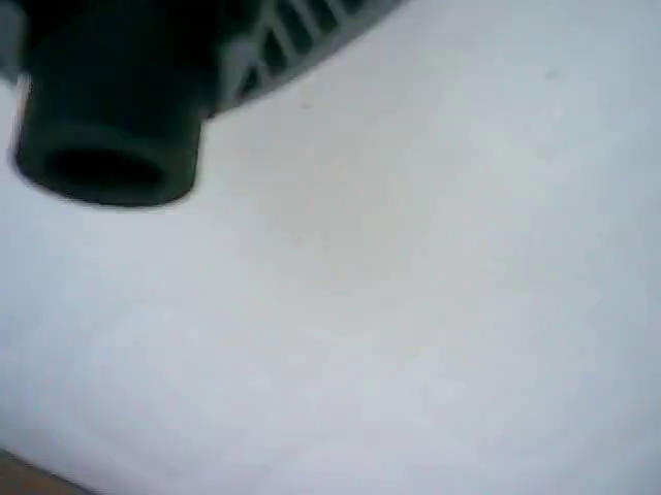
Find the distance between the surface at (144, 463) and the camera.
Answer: From the viewpoint of this photo, the surface at (144, 463) is 0.201 m away.
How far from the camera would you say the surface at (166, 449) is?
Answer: In this image, the depth of the surface at (166, 449) is roughly 0.203 m.
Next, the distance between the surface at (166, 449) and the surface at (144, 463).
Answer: A straight line from the surface at (166, 449) to the surface at (144, 463) would be 0.011 m long.
